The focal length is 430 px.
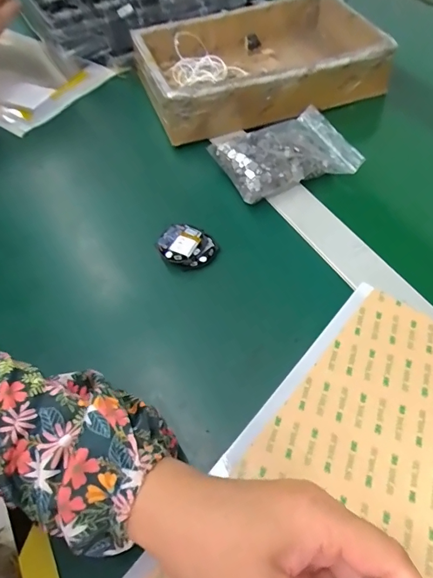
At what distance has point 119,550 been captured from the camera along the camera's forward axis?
24.2 centimetres

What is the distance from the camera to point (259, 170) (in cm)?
41.6

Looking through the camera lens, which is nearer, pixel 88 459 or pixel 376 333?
pixel 88 459

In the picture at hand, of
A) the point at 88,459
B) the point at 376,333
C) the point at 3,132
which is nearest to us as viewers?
the point at 88,459

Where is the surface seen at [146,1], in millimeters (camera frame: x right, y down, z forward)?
(-108, -441, 657)

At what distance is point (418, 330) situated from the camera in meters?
0.332

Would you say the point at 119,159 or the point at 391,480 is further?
the point at 119,159

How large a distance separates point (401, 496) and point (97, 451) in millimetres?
190

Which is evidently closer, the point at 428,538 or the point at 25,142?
the point at 428,538

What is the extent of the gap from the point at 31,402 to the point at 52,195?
1.528 feet

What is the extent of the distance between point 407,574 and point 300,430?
122 mm

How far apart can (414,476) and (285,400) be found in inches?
3.71

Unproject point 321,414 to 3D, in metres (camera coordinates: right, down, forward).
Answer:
(0.074, 0.088, 0.303)

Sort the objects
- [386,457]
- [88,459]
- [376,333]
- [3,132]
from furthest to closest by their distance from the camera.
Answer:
[3,132] > [376,333] > [386,457] > [88,459]

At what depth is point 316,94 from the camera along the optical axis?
504 mm

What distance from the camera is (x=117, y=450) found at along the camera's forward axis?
210 millimetres

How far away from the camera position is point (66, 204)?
0.663m

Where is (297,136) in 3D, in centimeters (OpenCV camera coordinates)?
(8.8, -16.7, 46.9)

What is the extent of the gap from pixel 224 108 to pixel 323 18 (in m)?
0.297

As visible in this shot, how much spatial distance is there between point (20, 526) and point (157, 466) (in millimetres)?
133

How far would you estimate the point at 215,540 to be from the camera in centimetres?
19.1

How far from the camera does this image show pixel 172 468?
0.221 m

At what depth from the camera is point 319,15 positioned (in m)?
0.624
